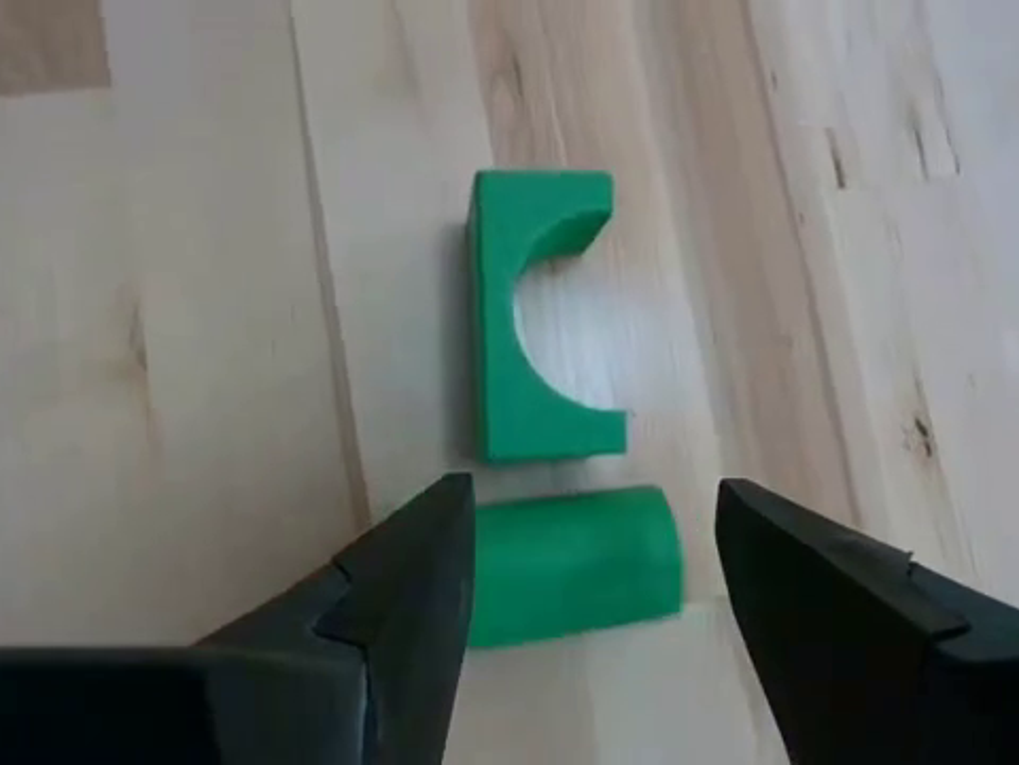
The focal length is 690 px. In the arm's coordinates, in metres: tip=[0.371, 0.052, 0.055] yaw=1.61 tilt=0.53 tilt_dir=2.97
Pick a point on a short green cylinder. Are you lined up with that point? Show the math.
Short green cylinder: pixel (570, 562)
Where the gripper would land: (571, 499)
Offset right in the picture ~ -0.001 m
Offset up in the picture ~ -0.012 m
Picture right, in the arm's axes = (cos(yaw), sin(yaw)) = (cos(1.61), sin(1.61)) = (-0.039, 0.999)
Picture up, in the arm's axes = (-sin(yaw), cos(yaw)) = (-0.999, -0.039)
Move = offset right * picture right + offset up * picture up = -0.001 * (-0.039, 0.999) + (-0.012) * (-0.999, -0.039) = (0.012, -0.001) m
Target = tip + move = (0.371, 0.052) + (0.012, -0.001) = (0.383, 0.051) m
Length of the move = sqrt(0.012**2 + (-0.001)**2) = 0.012 m
Lined up (within 0.02 m)? 0.012 < 0.02, so yes
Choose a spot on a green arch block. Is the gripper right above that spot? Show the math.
Green arch block: pixel (499, 319)
Where the gripper would land: (571, 499)
Offset right in the picture ~ -0.016 m
Offset up in the picture ~ 0.037 m
Picture right, in the arm's axes = (cos(yaw), sin(yaw)) = (cos(1.61), sin(1.61)) = (-0.039, 0.999)
Picture up, in the arm's axes = (-sin(yaw), cos(yaw)) = (-0.999, -0.039)
Move = offset right * picture right + offset up * picture up = -0.016 * (-0.039, 0.999) + 0.037 * (-0.999, -0.039) = (-0.036, -0.017) m
Target = tip + move = (0.371, 0.052) + (-0.036, -0.017) = (0.335, 0.035) m
Length of the move = sqrt((-0.036)**2 + (-0.017)**2) = 0.040 m
Lined up (within 0.02 m)? 0.040 >= 0.02, so no
